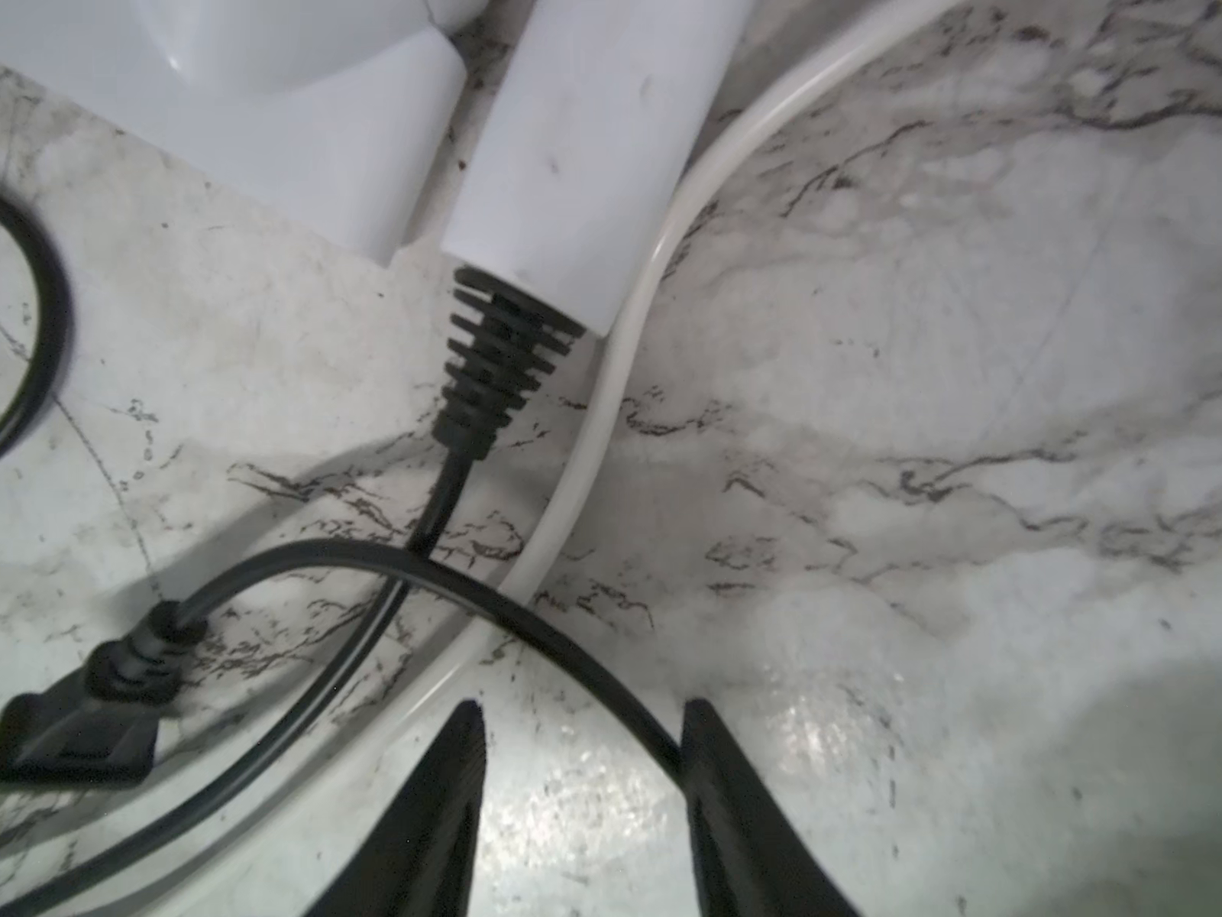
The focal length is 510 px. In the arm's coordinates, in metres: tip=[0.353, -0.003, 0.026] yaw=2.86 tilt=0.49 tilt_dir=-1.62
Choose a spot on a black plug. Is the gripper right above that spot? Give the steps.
Black plug: at (73, 737)
Spot straight below the gripper: (597, 704)
Error right in the picture ≈ -0.105 m
Error up in the picture ≈ -0.004 m
Picture right, in the arm's axes = (cos(yaw), sin(yaw)) = (cos(2.86), sin(2.86)) = (-0.961, 0.278)
Picture up, in the arm's axes = (-sin(yaw), cos(yaw)) = (-0.278, -0.961)
Move = error right × picture right + error up × picture up = -0.105 × (-0.961, 0.278) + (-0.004) × (-0.278, -0.961) = (0.102, -0.025) m
New position = tip + move = (0.353, -0.003) + (0.102, -0.025) = (0.455, -0.028) m
Distance to move = √(0.102² + (-0.025)²) = 0.105 m
Lined up (within 0.02 m)? 0.105 ≥ 0.02, so no
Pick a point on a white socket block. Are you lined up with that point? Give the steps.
White socket block: at (608, 90)
Spot straight below the gripper: (597, 704)
Error right in the picture ≈ 0.005 m
Error up in the picture ≈ 0.098 m
Picture right, in the arm's axes = (cos(yaw), sin(yaw)) = (cos(2.86), sin(2.86)) = (-0.961, 0.278)
Picture up, in the arm's axes = (-sin(yaw), cos(yaw)) = (-0.278, -0.961)
Move = error right × picture right + error up × picture up = 0.005 × (-0.961, 0.278) + 0.098 × (-0.278, -0.961) = (-0.032, -0.093) m
New position = tip + move = (0.353, -0.003) + (-0.032, -0.093) = (0.321, -0.096) m
Distance to move = √((-0.032)² + (-0.093)²) = 0.098 m
Lined up (within 0.02 m)? 0.098 ≥ 0.02, so no
